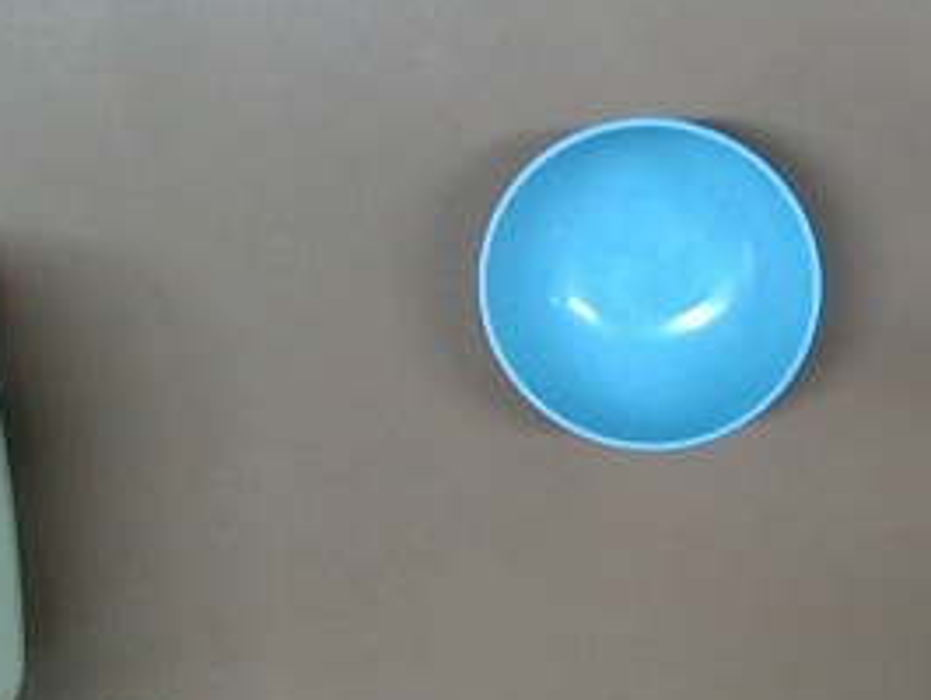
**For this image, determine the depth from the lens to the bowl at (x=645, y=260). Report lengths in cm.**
about 58.6 cm

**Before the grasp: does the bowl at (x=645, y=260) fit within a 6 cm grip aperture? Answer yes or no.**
no

